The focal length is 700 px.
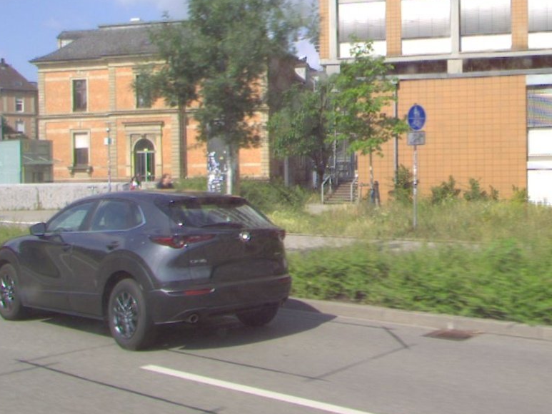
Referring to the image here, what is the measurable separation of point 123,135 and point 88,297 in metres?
50.8

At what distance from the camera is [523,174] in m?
24.0

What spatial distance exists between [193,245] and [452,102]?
19989 millimetres

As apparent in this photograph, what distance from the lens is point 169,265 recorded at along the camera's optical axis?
22.0 ft

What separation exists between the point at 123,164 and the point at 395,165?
35.3 meters

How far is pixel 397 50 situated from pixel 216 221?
107 feet

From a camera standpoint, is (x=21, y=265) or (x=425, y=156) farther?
(x=425, y=156)

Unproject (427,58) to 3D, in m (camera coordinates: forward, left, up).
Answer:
(36.90, -8.20, 7.70)

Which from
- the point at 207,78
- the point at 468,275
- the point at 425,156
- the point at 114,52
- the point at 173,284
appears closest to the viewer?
the point at 173,284

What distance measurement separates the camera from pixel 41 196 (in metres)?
38.8

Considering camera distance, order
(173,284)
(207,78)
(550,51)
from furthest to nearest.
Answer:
(550,51) → (207,78) → (173,284)

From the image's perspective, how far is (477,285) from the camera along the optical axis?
307 inches

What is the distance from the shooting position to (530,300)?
285 inches

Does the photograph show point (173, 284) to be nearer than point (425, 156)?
Yes

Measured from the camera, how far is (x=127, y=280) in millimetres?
7410

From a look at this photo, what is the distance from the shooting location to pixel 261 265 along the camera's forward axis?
7138 mm

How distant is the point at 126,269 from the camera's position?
7123 mm

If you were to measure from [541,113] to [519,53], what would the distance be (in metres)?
9.70

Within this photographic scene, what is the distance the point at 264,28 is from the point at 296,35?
1024mm

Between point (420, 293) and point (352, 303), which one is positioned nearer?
point (420, 293)

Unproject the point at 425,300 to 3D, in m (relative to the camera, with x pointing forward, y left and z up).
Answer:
(8.23, -1.79, -1.07)

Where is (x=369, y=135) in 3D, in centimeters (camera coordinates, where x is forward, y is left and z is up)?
(2119, -290, 211)

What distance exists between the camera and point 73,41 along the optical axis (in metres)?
61.5
